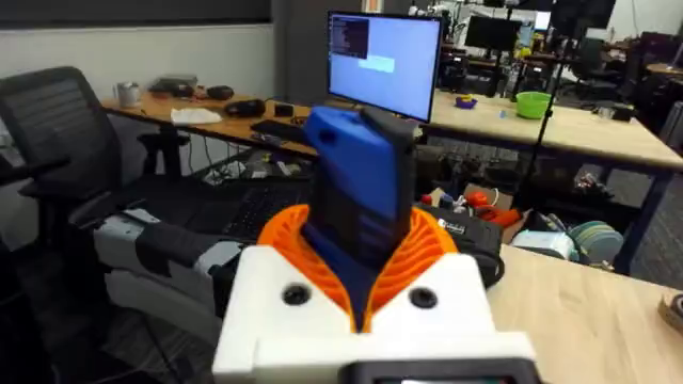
Input: Please report the distance between the lens and the point at [493, 196].
Output: around 1.25 m
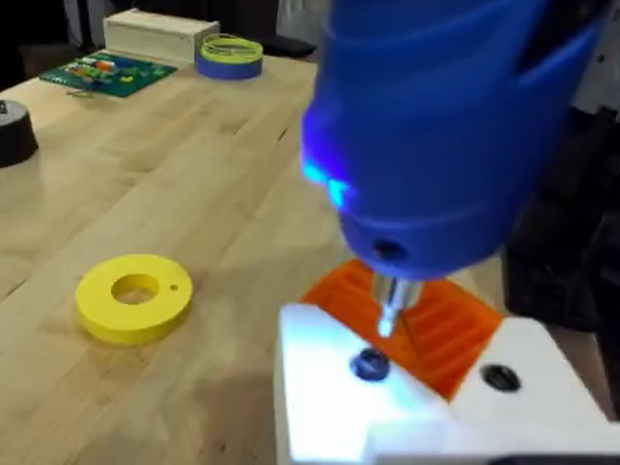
Input: Please report the distance between the lens and the point at [54, 314].
Output: around 0.37 m
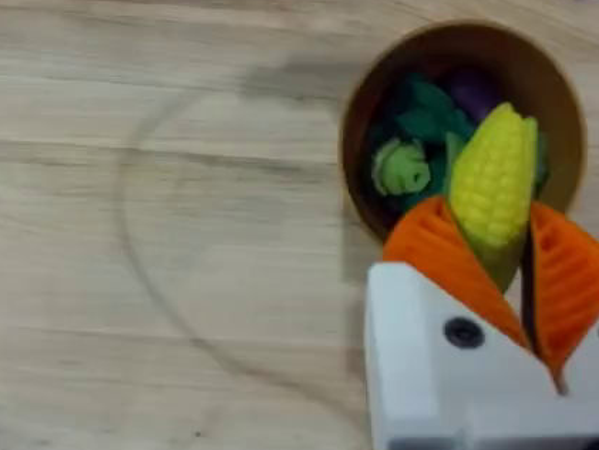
Input: Please report the distance between the lens and the point at [347, 32].
Output: around 0.39 m
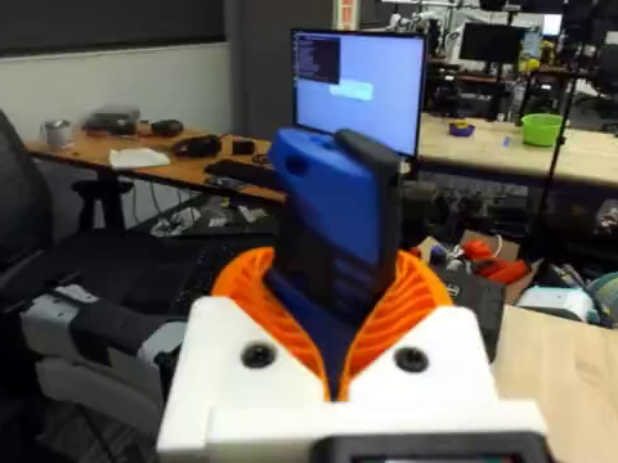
Input: Please report the distance between the lens and the point at [560, 395].
Output: around 0.68 m
